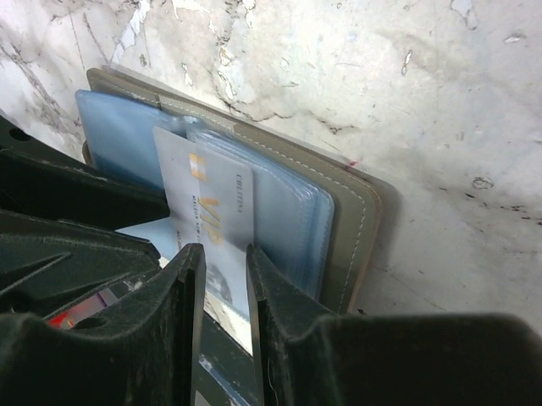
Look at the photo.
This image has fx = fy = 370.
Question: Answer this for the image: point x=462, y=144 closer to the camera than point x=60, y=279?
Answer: yes

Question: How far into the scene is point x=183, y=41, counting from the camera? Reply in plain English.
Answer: As far as I can tell, point x=183, y=41 is 133 mm from the camera.

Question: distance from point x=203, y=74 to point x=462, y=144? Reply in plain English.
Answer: Between point x=203, y=74 and point x=462, y=144, the distance is 89 mm.

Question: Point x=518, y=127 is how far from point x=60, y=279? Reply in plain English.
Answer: The distance separating point x=60, y=279 and point x=518, y=127 is roughly 171 mm.

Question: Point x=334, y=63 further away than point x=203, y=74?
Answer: no

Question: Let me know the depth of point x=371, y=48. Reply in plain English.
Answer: Point x=371, y=48 lies at roughly 90 mm from the camera.

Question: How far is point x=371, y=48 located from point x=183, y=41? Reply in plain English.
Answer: Point x=371, y=48 and point x=183, y=41 are 74 mm apart.

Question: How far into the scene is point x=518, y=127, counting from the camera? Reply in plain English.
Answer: The camera is separated from point x=518, y=127 by 78 mm.

